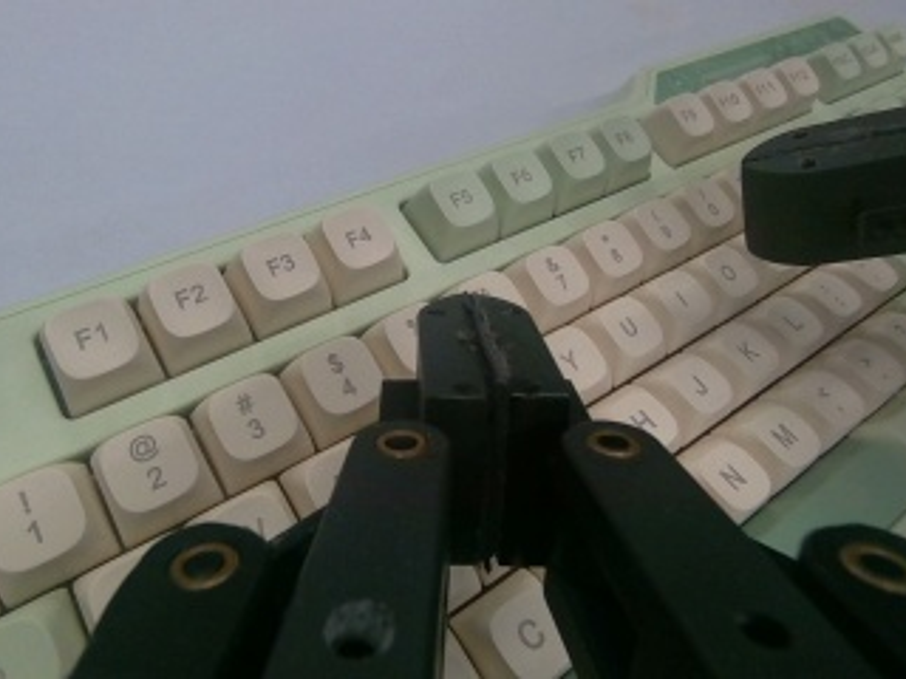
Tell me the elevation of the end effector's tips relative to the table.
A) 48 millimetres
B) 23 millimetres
A
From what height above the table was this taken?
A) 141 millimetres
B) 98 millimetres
A
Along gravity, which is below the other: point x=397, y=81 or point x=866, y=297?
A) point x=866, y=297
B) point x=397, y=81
B
